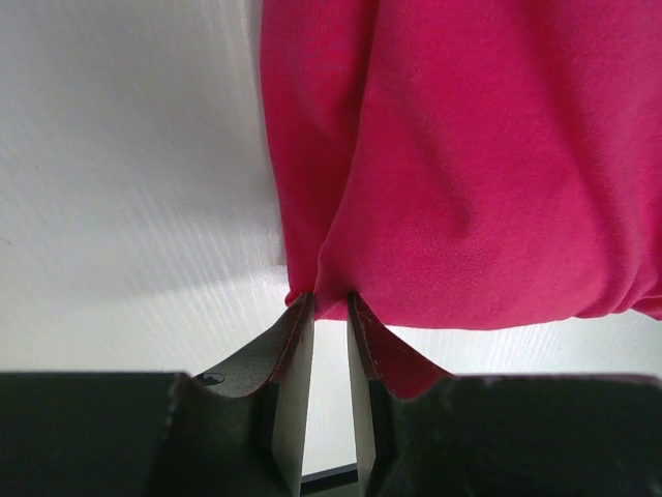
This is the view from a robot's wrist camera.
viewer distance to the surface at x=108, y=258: 0.153 m
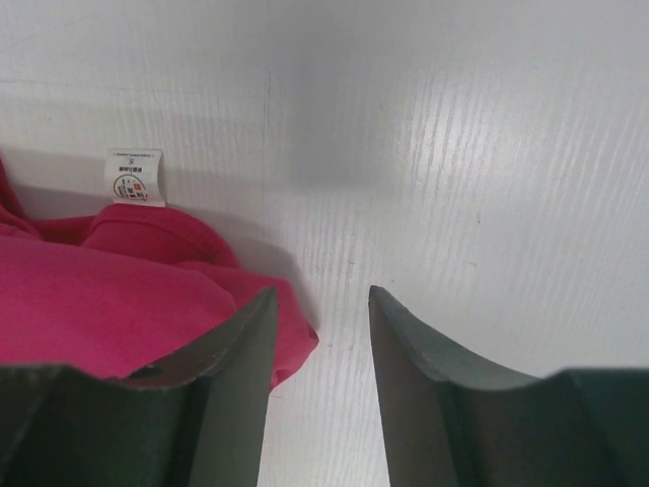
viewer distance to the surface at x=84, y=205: 0.200 m
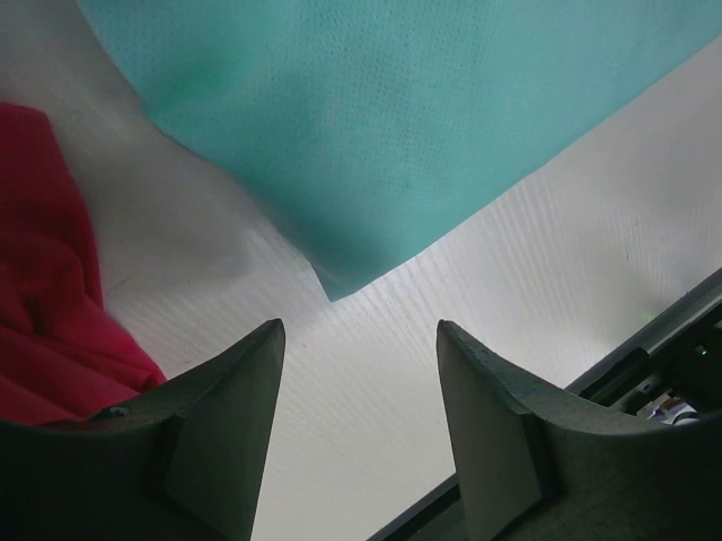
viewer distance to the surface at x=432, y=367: 0.241 m
